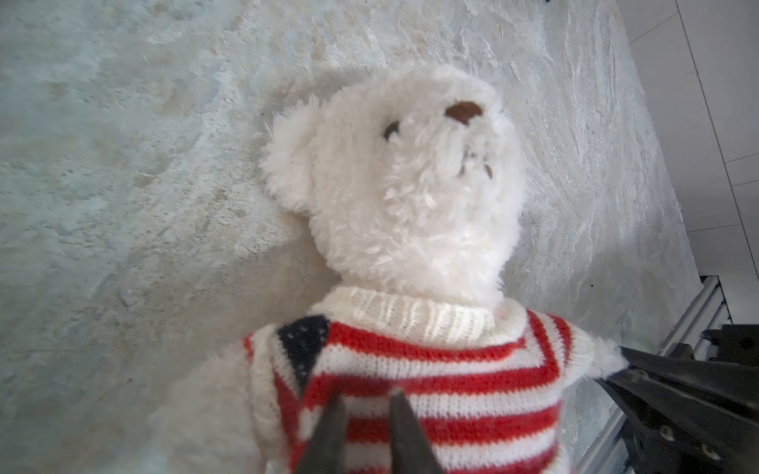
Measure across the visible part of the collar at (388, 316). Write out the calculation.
Physical size ≈ 9.4 cm
Edges: (310, 310), (525, 327)
Size in the image = √((525 − 310)² + (327 − 310)²) = 216 px
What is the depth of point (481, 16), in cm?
26.8
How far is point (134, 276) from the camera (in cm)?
12.6
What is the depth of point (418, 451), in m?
0.07
